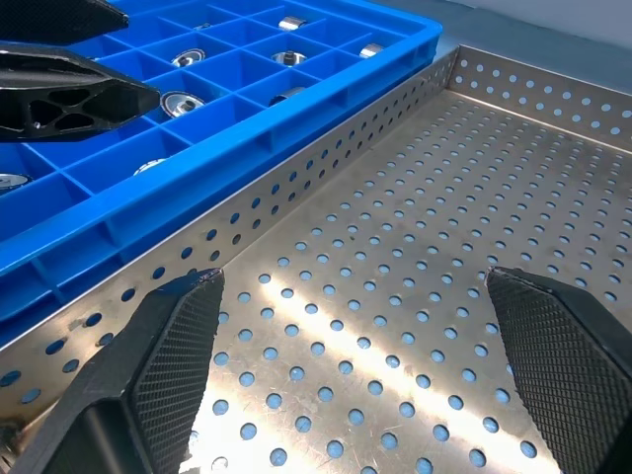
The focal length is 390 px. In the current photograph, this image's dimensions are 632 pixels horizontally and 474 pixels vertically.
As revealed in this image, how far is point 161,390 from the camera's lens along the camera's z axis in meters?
0.064

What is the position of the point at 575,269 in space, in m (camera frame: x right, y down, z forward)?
(0.160, 0.021, 0.236)

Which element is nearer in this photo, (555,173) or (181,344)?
(181,344)

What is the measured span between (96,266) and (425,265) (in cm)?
17.1

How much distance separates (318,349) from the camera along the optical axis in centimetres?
18.7

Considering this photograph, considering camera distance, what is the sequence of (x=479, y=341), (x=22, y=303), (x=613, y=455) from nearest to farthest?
1. (x=613, y=455)
2. (x=22, y=303)
3. (x=479, y=341)

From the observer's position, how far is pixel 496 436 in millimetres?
164

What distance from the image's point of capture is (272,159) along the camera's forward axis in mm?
222

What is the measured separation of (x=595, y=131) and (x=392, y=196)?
217mm

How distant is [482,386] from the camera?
0.179m

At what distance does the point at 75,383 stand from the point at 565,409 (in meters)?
0.083

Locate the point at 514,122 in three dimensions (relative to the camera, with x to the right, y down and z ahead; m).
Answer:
(0.187, -0.103, 0.357)

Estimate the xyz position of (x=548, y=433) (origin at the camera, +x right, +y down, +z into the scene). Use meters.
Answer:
(0.046, 0.038, 0.075)

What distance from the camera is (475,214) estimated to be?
0.866 feet

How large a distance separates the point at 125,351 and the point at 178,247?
4.67 inches

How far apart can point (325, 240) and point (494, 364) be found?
0.111 meters

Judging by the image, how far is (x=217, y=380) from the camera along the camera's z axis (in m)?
0.171

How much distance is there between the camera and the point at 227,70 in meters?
0.314

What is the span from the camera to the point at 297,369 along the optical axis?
178 millimetres

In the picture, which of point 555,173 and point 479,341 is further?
point 555,173

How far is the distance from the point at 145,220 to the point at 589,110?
1.213 ft

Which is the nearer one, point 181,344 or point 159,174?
point 181,344

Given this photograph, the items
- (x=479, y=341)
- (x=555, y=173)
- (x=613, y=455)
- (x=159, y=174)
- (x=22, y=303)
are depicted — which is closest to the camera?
(x=613, y=455)
